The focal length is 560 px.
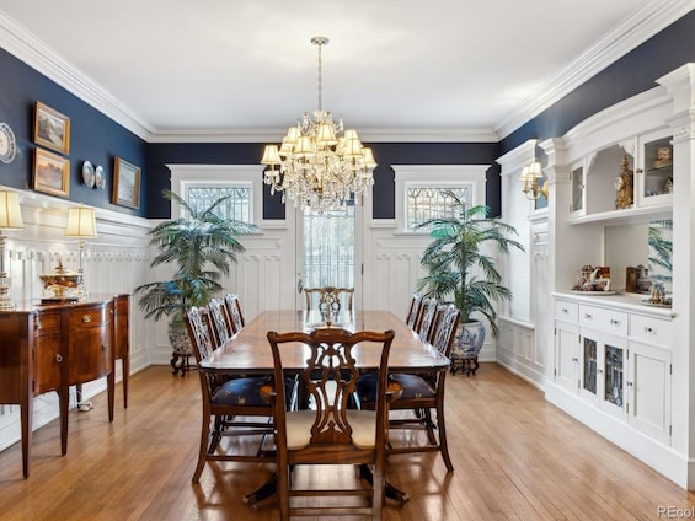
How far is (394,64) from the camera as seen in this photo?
14.8 ft

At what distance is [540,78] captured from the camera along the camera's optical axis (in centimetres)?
492

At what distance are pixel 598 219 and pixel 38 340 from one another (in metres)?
3.92

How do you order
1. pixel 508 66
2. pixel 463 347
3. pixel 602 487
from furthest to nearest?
pixel 463 347 → pixel 508 66 → pixel 602 487

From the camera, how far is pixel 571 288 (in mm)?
4812

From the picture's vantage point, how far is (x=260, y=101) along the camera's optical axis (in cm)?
557

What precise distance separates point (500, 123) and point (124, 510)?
18.0 ft

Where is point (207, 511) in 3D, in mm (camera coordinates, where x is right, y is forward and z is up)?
(-693, 2780, -1243)

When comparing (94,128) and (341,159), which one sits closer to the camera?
(341,159)

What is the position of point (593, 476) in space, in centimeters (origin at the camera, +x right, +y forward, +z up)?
(141, 325, -124)

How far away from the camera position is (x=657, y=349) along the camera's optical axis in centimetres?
337

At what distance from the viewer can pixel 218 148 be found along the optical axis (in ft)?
22.6

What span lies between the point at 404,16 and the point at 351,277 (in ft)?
12.4

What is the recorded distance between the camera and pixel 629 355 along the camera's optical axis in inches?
145

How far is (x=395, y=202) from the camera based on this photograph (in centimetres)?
691

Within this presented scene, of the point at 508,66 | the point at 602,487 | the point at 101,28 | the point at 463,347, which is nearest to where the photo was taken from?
the point at 602,487

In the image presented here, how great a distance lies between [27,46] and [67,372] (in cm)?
231

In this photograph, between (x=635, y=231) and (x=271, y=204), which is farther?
(x=271, y=204)

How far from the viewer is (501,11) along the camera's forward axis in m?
3.57

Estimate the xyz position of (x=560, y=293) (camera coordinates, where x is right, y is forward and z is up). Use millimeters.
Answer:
(1803, 4791, -276)

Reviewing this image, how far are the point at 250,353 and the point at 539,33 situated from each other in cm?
292

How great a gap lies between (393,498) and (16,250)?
299cm
